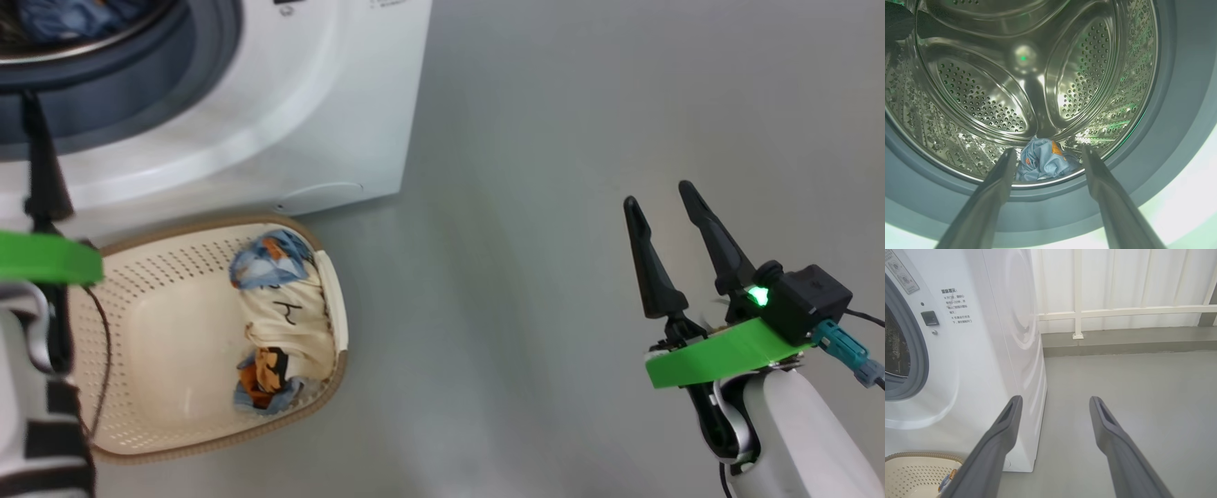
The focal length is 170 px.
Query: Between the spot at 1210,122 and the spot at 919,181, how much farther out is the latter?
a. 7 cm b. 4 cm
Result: b. 4 cm
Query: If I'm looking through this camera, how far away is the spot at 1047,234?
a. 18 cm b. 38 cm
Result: a. 18 cm
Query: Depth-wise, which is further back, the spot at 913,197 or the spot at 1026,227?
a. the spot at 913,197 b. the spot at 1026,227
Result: b. the spot at 1026,227
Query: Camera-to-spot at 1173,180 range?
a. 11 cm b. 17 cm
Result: b. 17 cm
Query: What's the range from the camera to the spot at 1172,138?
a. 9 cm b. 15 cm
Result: b. 15 cm
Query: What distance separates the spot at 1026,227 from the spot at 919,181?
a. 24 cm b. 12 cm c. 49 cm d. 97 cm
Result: b. 12 cm
